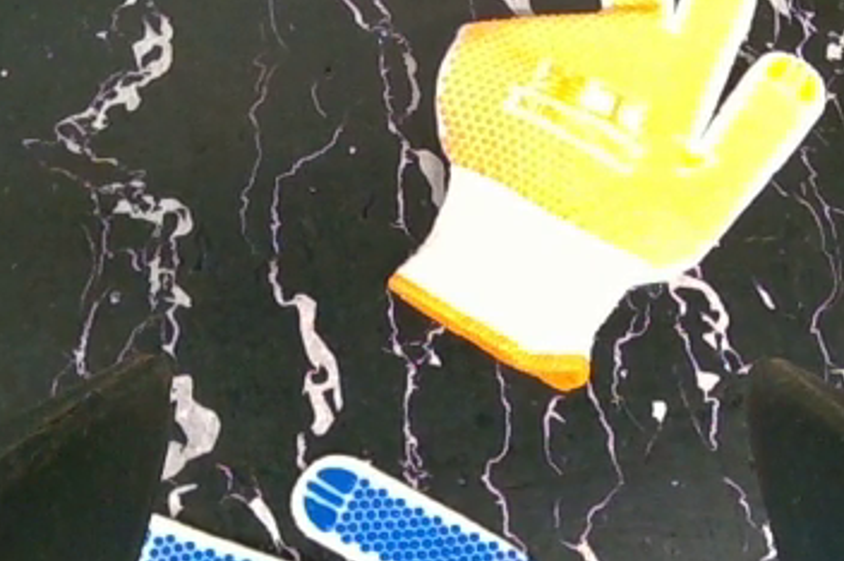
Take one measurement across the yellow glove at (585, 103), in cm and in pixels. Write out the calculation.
Actual size: about 11.8 cm
Edge pixels: (486, 21), (730, 223)
Apparent size = sqrt((730 - 486)^2 + (223 - 21)^2) = 317 px
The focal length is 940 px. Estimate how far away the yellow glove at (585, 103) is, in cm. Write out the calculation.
Depth = focal length * actual size / apparent size = 940 * 11.8 / 317 = 35.0 cm
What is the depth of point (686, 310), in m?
0.351
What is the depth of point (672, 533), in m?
0.331
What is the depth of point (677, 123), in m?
0.353
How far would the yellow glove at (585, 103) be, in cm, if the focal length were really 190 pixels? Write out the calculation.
Depth = focal length * actual size / apparent size = 190 * 11.8 / 317 = 7.1 cm
